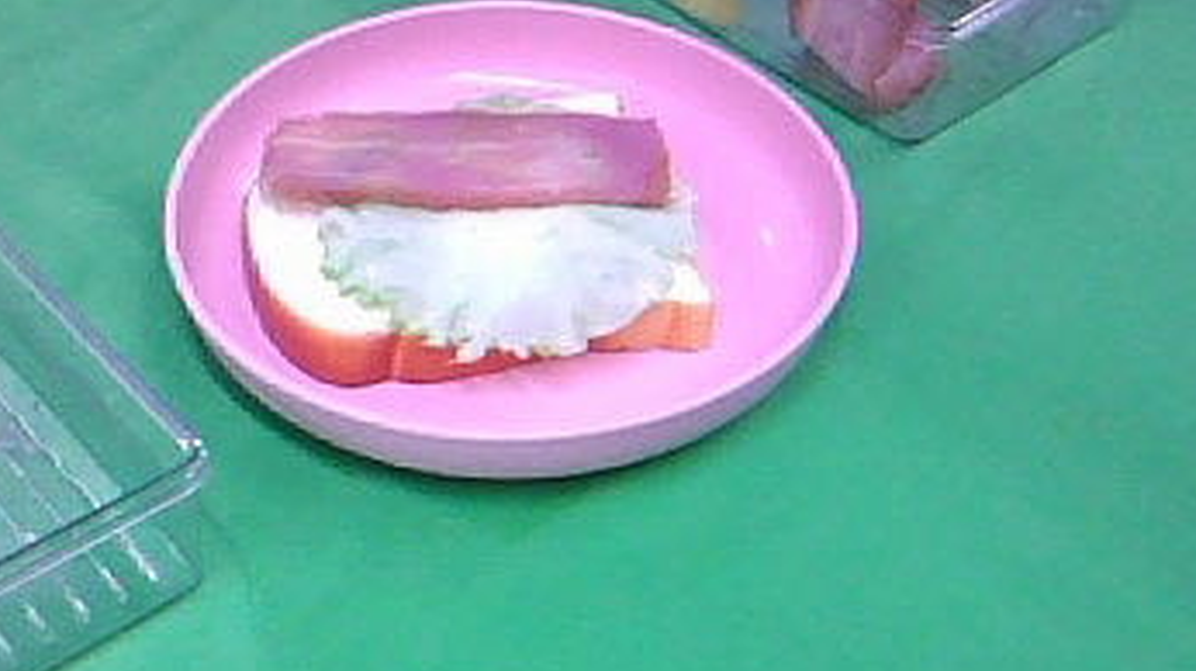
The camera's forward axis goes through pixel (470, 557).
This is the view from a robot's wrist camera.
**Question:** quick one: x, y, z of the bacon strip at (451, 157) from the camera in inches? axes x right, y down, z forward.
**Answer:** -0.2, -4.9, 21.0

